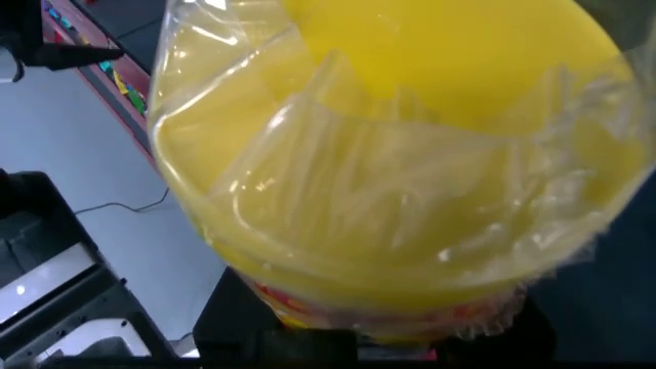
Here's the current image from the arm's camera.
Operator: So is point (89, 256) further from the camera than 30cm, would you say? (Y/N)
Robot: Y
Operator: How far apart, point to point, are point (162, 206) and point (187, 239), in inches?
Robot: 8.5in
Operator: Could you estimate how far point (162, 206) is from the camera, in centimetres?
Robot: 146.5cm
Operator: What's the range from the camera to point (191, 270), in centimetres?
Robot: 130.0cm
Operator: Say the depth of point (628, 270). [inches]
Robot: 11.0in
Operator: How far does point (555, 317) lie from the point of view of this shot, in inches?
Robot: 10.4in
